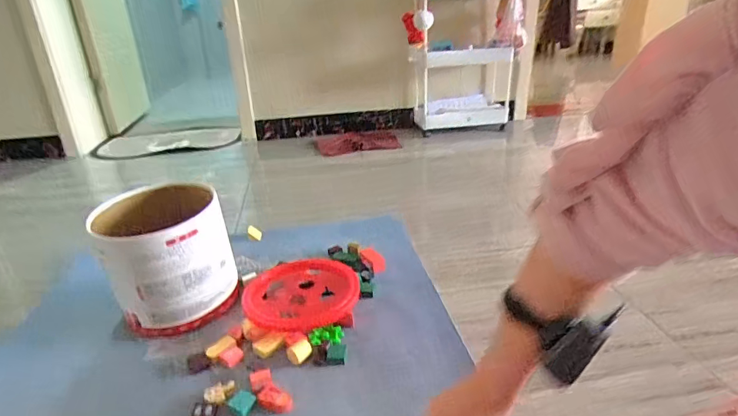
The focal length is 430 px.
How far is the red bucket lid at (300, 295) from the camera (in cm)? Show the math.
Endpoints: (242, 309), (359, 280)
Real size ≈ 23.7 cm
Size in pixels = √((359 − 242)² + (309 − 280)²) = 121 px
Depth = focal length × real size / size in pixels = 430 × 23.7 / 121 = 84.2 cm
